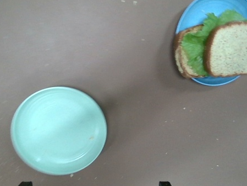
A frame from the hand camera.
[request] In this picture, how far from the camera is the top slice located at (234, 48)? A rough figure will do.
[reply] Roughly 17 inches.
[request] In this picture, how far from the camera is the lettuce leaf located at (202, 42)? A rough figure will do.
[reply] Roughly 17 inches.
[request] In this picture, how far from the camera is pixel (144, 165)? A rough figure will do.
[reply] Roughly 20 inches.
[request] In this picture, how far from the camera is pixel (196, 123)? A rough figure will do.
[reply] Roughly 21 inches.
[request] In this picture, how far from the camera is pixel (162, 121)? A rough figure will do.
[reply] Roughly 20 inches.
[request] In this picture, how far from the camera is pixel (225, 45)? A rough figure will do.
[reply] Roughly 17 inches.
